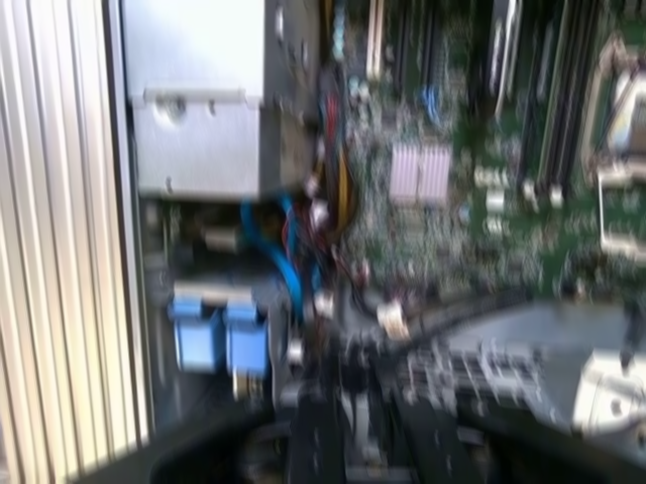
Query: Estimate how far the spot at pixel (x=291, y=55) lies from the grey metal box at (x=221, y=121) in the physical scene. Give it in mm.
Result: 68 mm
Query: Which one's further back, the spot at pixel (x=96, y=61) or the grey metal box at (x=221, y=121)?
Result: the spot at pixel (x=96, y=61)
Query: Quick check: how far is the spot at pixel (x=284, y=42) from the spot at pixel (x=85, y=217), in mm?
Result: 293 mm
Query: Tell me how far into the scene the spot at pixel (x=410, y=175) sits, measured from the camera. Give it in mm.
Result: 309 mm
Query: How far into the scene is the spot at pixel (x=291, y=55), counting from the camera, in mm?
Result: 220 mm
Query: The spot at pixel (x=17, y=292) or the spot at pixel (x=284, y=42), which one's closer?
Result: the spot at pixel (x=284, y=42)
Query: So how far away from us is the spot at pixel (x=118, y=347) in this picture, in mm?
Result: 416 mm
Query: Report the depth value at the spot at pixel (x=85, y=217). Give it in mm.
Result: 388 mm
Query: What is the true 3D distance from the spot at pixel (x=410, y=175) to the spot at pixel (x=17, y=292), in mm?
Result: 421 mm
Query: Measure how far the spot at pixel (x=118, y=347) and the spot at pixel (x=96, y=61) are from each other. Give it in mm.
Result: 280 mm
